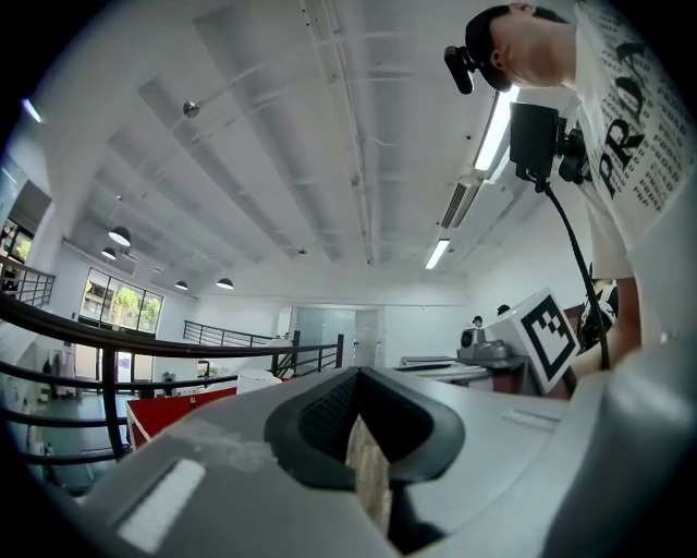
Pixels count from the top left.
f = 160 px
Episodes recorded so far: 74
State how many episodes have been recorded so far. 74 episodes
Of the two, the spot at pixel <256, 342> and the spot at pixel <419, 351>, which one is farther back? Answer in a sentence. That's the spot at pixel <256, 342>.
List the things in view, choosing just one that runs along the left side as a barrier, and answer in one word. Railing
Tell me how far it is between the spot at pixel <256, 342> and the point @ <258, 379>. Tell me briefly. Estimated: 16.7 ft.
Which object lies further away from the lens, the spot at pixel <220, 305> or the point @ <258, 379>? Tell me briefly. Probably the spot at pixel <220, 305>.
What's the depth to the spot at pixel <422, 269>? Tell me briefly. Maybe 14.5 ft.
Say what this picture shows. A fisheye view from a gripper with black fingers shows a bright white room with a person in a printed white shirt standing on the right.
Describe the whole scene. The view looks up into a large white room with a beamed ceiling, hanging lamps and bright strip lights. Dark railings curve along the left, with windows showing greenery beyond them. On the right, a person wearing a cap stands near a white block with a black square marker on it.
